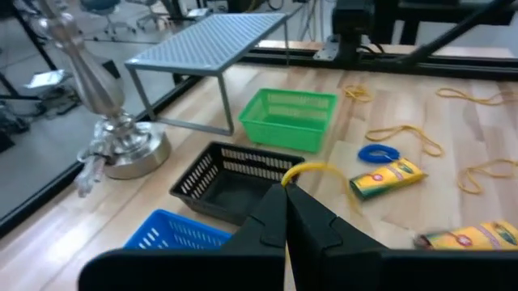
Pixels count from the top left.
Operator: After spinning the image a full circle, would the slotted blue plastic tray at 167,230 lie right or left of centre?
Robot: left
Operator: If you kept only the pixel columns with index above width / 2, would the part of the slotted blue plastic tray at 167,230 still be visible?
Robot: no
